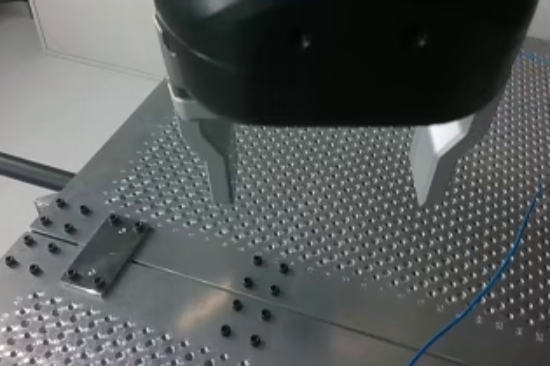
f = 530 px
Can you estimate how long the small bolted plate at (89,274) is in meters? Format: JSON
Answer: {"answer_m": 0.096}
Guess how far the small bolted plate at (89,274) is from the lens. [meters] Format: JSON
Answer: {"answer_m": 0.545}
